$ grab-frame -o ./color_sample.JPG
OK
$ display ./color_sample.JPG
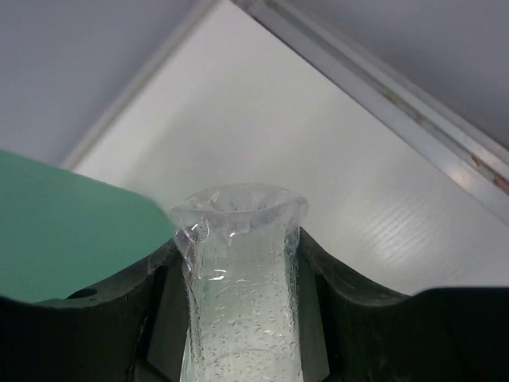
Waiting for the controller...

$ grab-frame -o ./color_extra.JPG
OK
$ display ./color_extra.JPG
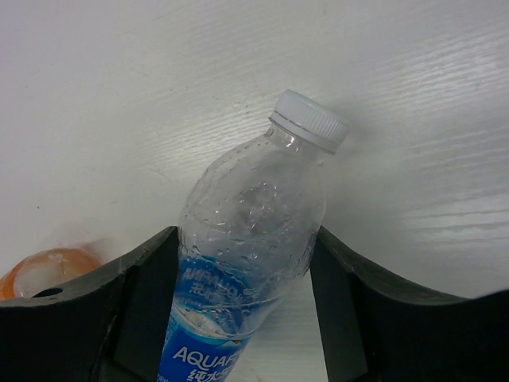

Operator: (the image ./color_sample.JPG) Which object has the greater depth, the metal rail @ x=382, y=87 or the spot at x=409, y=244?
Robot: The metal rail @ x=382, y=87
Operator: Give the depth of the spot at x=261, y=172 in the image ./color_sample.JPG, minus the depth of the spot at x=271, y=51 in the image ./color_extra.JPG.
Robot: 5.9 inches
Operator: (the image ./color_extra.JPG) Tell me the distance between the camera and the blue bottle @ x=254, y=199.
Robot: About 5.2 inches
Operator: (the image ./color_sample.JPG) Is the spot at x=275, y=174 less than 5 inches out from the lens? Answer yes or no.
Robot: No
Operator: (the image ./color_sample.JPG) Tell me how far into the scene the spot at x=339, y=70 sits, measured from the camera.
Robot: About 12.3 inches
